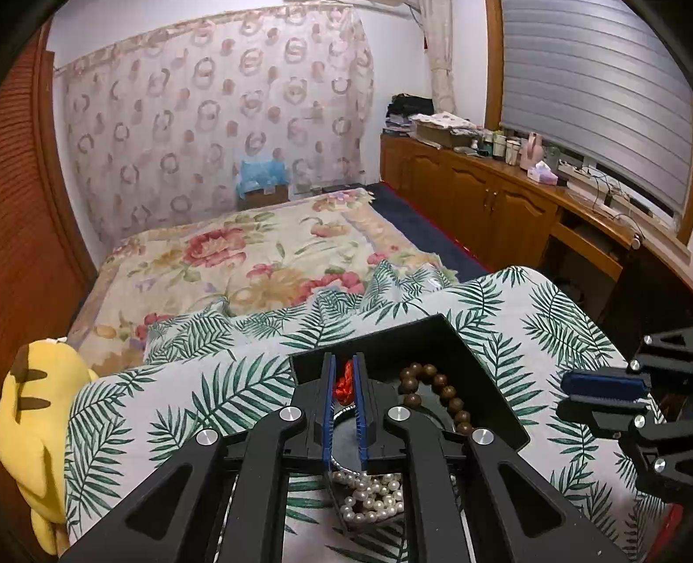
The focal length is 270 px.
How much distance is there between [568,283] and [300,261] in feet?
4.891

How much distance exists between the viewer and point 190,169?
5.041ft

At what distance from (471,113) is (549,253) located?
3.932ft

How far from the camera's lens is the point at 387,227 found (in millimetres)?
1082

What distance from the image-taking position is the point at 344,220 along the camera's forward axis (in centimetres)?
113.1

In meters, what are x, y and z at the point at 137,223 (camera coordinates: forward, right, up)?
(1.519, -1.536, 0.447)

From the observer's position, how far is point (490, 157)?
4.535 ft

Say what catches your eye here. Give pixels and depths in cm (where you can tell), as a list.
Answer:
- pearl strand (371, 500)
- yellow plush toy (33, 416)
- floral quilt (257, 254): 93.2 cm

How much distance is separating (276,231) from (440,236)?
65.6cm

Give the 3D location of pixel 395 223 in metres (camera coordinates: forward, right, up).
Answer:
(1.108, 0.205, 0.246)

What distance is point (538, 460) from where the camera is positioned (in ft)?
0.486

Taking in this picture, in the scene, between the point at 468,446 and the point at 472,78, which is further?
the point at 472,78

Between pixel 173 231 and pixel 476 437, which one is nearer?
pixel 476 437

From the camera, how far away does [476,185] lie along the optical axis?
1317 millimetres

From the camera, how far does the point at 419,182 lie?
1767mm

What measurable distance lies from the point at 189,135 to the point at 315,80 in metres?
0.946

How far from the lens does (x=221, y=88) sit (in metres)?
1.316

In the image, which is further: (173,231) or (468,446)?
(173,231)
